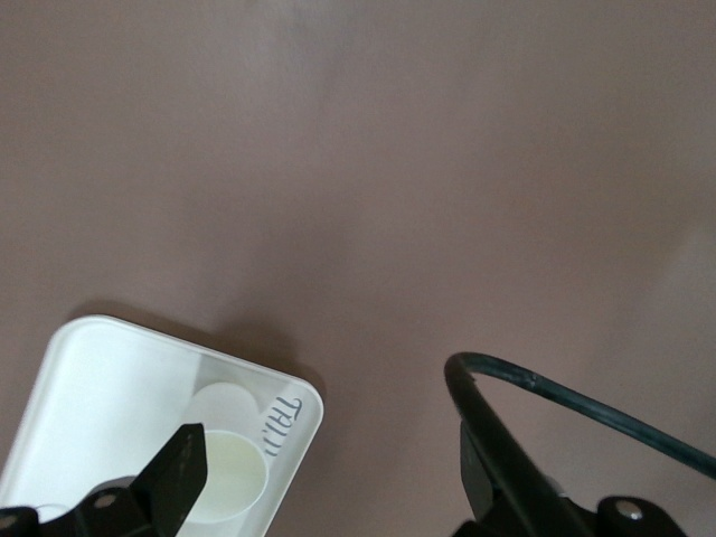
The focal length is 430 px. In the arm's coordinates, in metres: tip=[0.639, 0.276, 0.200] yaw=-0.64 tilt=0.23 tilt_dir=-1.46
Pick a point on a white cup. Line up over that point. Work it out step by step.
White cup: at (227, 411)
Going straight down, the gripper lands at: (304, 274)
Error right in the image ~ -0.068 m
Error up in the image ~ -0.099 m
Image right, in the arm's axes = (cos(yaw), sin(yaw)) = (cos(-0.64), sin(-0.64)) = (0.802, -0.597)
Image up, in the arm's axes = (-sin(yaw), cos(yaw)) = (0.597, 0.802)
Move = error right * image right + error up * image up = -0.068 * (0.802, -0.597) + (-0.099) * (0.597, 0.802) = (-0.114, -0.039) m
Target = tip + move = (0.639, 0.276) + (-0.114, -0.039) = (0.525, 0.237) m
Distance to move = sqrt((-0.114)**2 + (-0.039)**2) = 0.120 m
Lined up already (within 0.02 m)? 0.120 >= 0.02, so no
